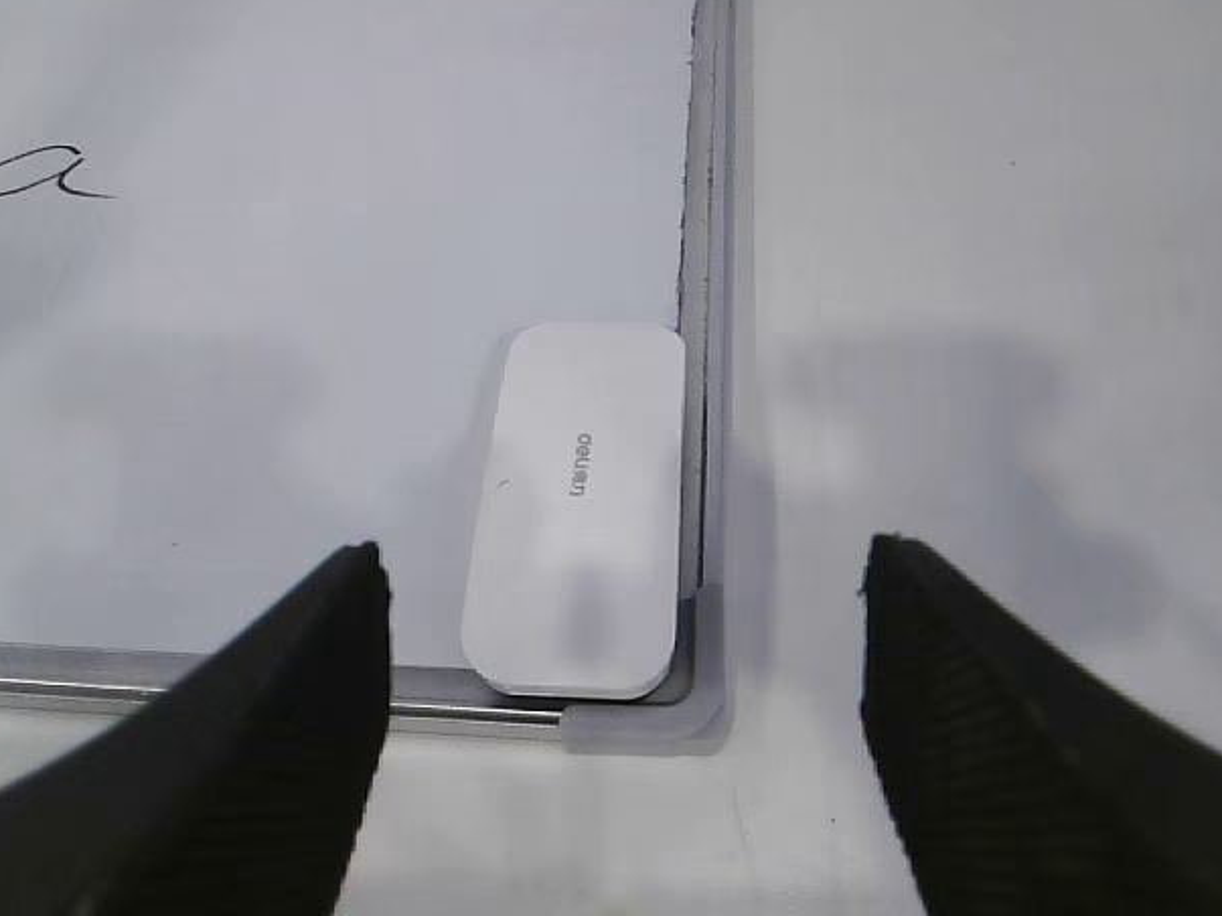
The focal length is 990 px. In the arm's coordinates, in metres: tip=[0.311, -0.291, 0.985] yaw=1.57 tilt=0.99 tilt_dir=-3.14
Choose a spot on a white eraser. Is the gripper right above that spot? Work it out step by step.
White eraser: pixel (576, 513)
Going straight down, the gripper lands at: (611, 844)
Gap right in the image ≈ -0.011 m
Gap up in the image ≈ 0.098 m
Image right, in the arm's axes = (cos(yaw), sin(yaw)) = (cos(1.57), sin(1.57)) = (0.001, 1.000)
Image up, in the arm's axes = (-sin(yaw), cos(yaw)) = (-1.000, 0.001)
Move = gap right × image right + gap up × image up = -0.011 × (0.001, 1.000) + 0.098 × (-1.000, 0.001) = (-0.098, -0.011) m
Goal = tip + move = (0.311, -0.291) + (-0.098, -0.011) = (0.213, -0.302) m
Length of the move = √((-0.098)² + (-0.011)²) = 0.099 m
Lined up (within 0.02 m)? 0.099 ≥ 0.02, so no
